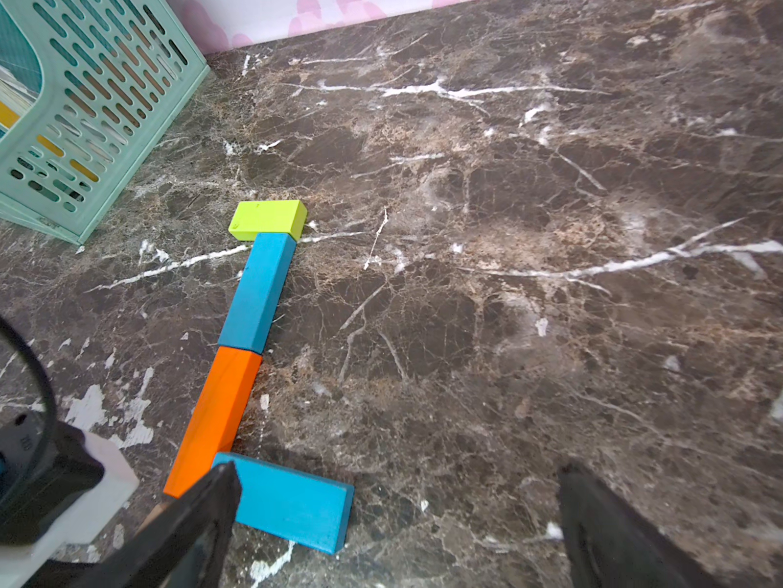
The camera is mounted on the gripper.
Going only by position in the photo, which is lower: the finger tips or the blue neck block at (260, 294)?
The finger tips
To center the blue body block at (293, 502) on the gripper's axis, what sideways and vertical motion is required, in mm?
Left by 58 millimeters, down by 92 millimeters
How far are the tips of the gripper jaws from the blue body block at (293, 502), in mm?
About 121 millimeters
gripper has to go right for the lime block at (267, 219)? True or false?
False
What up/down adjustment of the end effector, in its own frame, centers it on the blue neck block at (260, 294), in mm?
Down by 22 millimeters
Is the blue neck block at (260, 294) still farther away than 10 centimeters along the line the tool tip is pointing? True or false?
True
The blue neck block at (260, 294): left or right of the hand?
Left
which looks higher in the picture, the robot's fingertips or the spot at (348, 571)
The robot's fingertips
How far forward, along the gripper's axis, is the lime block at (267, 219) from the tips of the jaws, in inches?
About 8.2 inches
